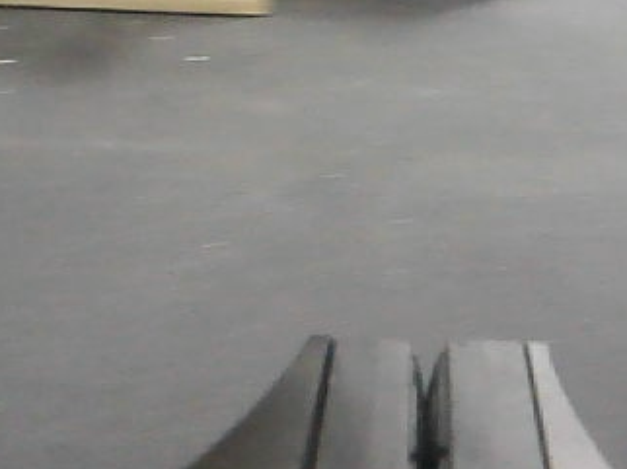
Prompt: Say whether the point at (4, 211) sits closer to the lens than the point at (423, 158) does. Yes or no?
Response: Yes.

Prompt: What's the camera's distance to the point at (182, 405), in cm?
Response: 35.7cm.

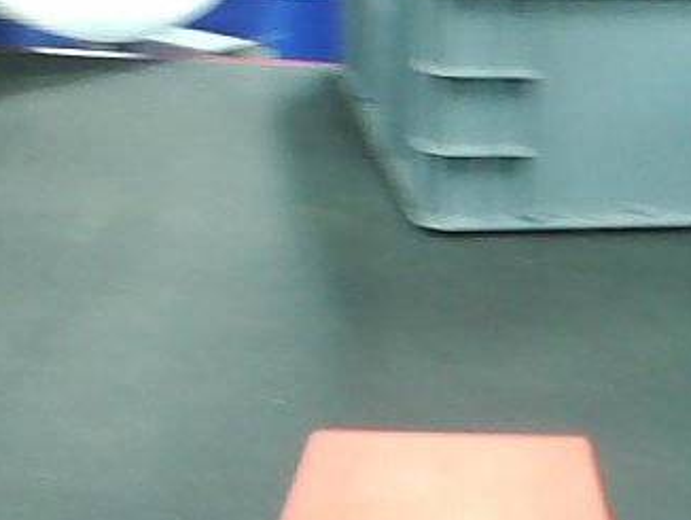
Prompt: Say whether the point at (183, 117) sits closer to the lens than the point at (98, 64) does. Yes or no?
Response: Yes.

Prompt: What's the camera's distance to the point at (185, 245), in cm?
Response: 85.0cm.

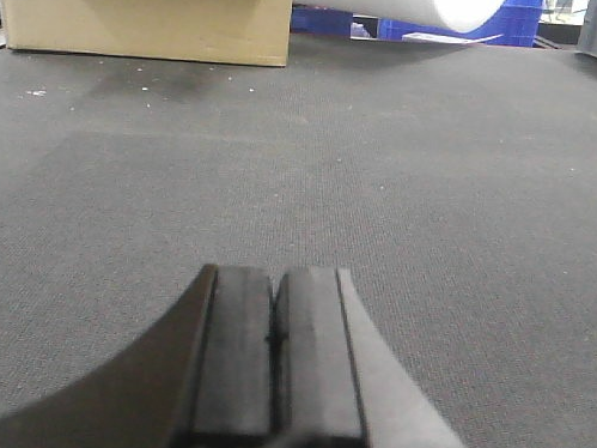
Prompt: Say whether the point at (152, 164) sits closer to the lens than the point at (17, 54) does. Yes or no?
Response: Yes.

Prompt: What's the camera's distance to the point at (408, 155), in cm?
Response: 61.2cm.

